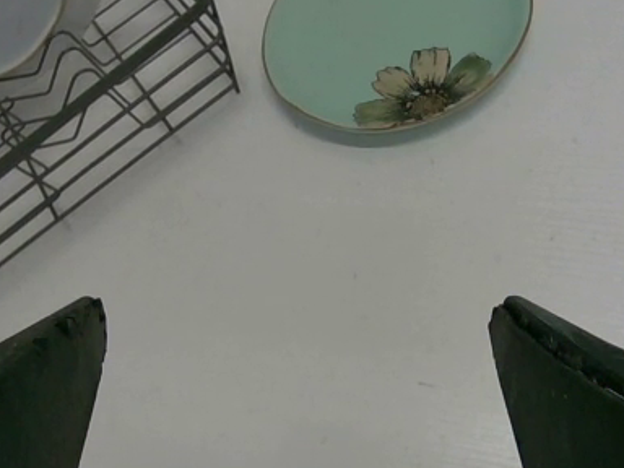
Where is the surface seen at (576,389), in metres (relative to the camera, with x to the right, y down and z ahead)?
(0.043, 0.025, 0.104)

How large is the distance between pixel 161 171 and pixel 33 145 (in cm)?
10.0

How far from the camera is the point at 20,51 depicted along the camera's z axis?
0.44 m

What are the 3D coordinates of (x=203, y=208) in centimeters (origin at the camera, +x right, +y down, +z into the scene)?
(-7.8, -1.8, 45.8)

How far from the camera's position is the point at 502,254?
38.2 cm

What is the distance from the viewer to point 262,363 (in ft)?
1.30

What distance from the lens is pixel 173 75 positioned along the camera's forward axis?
20.38 inches

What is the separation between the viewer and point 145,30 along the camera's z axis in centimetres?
55.3

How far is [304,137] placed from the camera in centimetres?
45.9

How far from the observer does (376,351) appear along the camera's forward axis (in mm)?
380

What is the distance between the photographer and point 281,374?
39.1cm

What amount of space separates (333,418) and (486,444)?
85 mm

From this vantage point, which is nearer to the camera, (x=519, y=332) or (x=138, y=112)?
(x=519, y=332)

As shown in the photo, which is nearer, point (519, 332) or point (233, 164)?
point (519, 332)

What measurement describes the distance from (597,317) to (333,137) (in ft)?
0.68

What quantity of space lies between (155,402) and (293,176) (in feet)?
0.57

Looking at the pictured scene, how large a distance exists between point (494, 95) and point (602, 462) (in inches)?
14.36

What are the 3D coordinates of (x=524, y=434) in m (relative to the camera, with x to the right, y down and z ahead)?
(0.043, 0.040, 0.130)

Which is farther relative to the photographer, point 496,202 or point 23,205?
point 23,205

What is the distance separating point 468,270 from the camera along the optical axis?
15.14 inches

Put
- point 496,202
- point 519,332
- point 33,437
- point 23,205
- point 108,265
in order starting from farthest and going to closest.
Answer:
point 23,205
point 108,265
point 496,202
point 519,332
point 33,437

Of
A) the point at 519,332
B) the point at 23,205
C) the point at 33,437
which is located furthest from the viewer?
the point at 23,205

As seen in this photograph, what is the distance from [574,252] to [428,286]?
0.09 m
